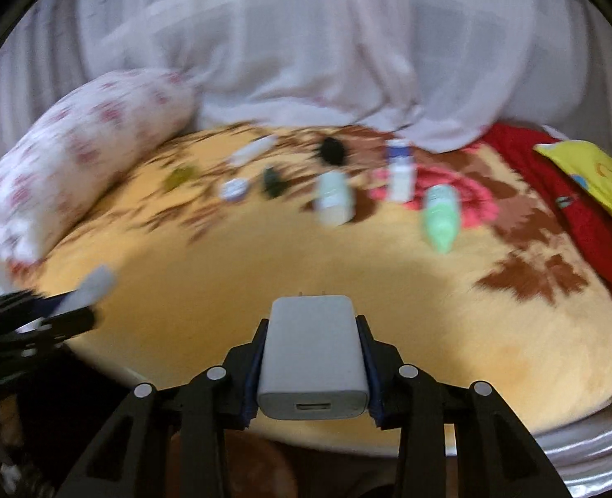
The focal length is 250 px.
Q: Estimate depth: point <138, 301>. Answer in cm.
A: About 19.5 cm.
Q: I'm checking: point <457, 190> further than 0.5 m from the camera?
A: No.
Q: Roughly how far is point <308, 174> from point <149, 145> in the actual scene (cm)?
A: My estimate is 45.4 cm.
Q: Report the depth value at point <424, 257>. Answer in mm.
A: It's 236 mm away.
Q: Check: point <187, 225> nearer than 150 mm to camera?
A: No.
